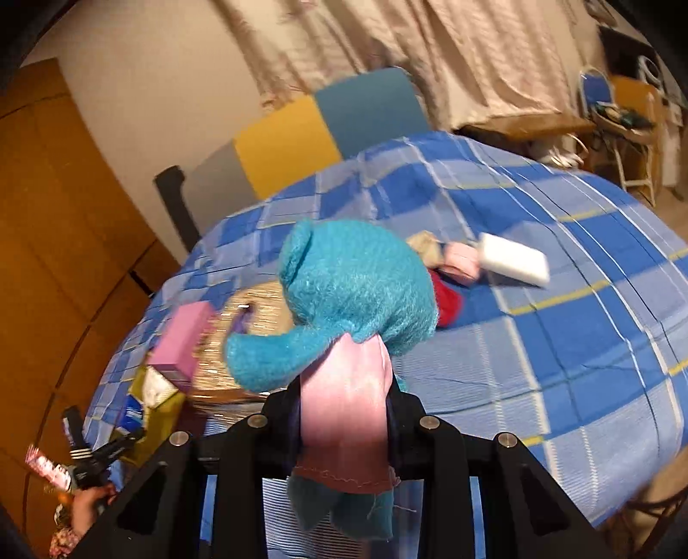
The scene depth at the spot at (163,171) is 103 centimetres.
The distance between the camera and the spot at (382,439) comes out to 8 centimetres.
Measured from the camera, the spot at (214,256) is 77 centimetres away.
The nearer to the camera, of the spot at (316,113) and the spot at (530,275), is the spot at (530,275).
The camera is separated from the spot at (398,279) by 10 centimetres.
